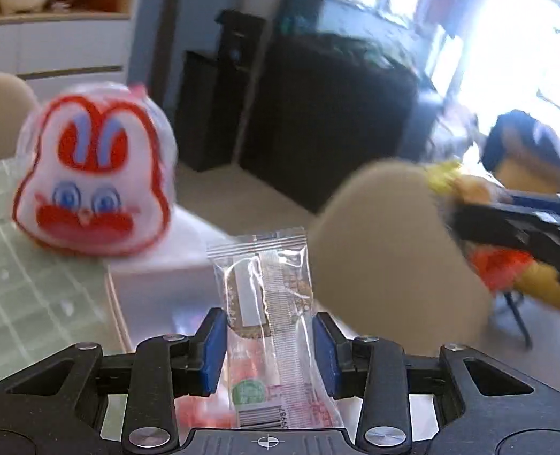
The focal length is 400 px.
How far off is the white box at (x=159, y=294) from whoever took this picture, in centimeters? 41.7 centimeters
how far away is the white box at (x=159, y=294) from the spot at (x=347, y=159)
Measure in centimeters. 185.2 centimeters
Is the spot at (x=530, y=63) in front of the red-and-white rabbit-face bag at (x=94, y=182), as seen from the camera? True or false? false
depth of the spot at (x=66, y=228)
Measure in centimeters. 43.6 centimeters
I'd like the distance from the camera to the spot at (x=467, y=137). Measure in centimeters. 358.0 centimeters
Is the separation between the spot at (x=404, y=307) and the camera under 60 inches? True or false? true
